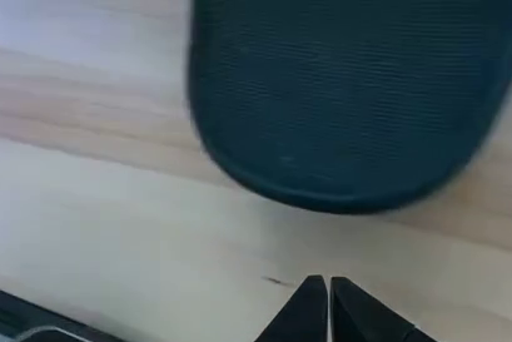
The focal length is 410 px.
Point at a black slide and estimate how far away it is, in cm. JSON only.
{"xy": [348, 89], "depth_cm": 10.8}
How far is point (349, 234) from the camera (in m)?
0.124
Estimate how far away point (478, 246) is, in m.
0.113
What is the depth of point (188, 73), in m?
0.123
